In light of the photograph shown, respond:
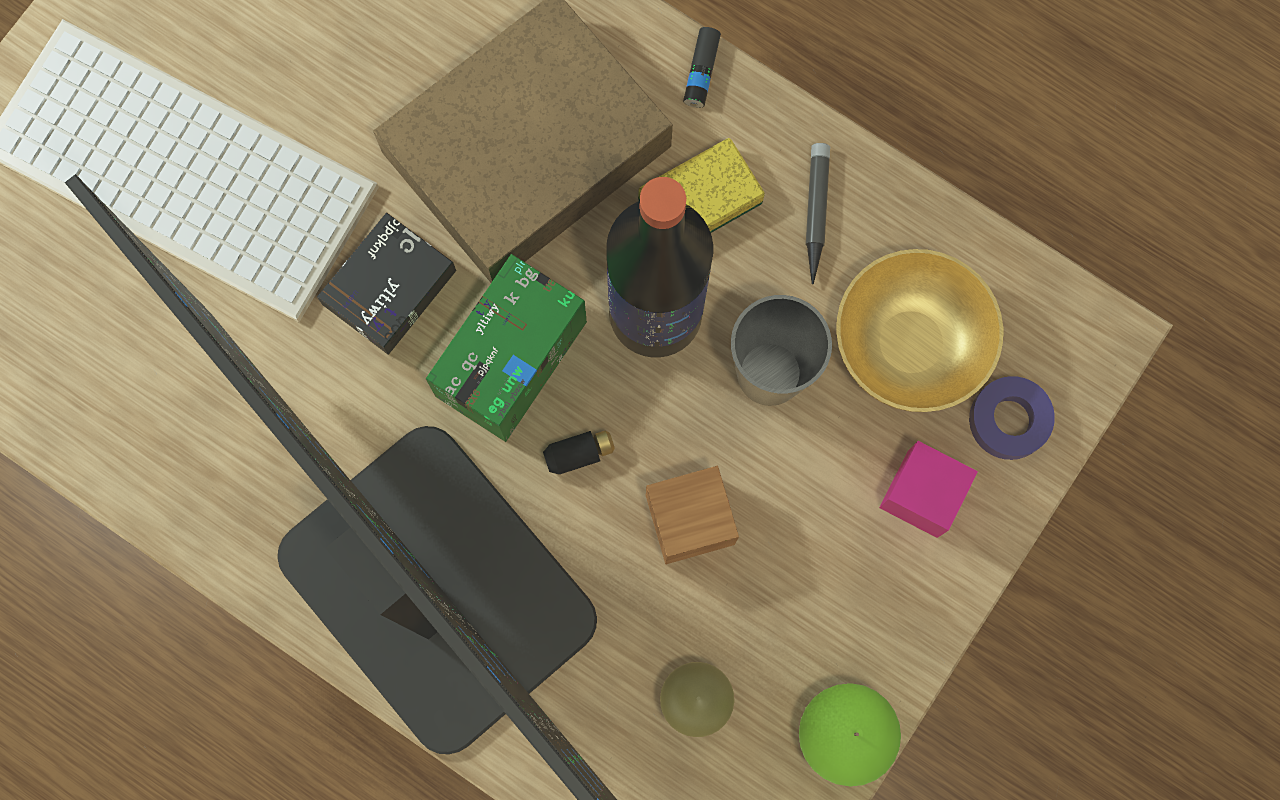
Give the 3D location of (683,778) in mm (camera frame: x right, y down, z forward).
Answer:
(34, 292, 1350)

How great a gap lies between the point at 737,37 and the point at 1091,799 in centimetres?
107.5

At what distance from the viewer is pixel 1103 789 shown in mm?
2140

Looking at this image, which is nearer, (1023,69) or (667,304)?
(667,304)

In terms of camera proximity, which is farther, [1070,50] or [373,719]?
[1070,50]

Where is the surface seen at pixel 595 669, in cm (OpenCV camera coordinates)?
(-3.5, 21.0, 136.5)

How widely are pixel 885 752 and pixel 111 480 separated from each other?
2.103 ft

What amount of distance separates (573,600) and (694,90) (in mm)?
429

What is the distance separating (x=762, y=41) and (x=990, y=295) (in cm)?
103.2

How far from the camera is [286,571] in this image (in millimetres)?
1368

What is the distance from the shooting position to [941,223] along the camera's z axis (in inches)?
56.57

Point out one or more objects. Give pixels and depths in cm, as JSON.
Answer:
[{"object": "plug", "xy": [577, 451], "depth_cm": 137.3}]

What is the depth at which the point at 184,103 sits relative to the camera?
4.706 feet

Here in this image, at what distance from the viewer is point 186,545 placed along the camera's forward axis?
4.533 ft

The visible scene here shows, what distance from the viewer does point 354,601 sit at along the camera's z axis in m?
1.364

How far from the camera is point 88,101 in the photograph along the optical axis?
1434 mm

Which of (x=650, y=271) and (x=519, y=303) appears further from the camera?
(x=519, y=303)

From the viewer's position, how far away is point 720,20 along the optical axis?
2.330 metres
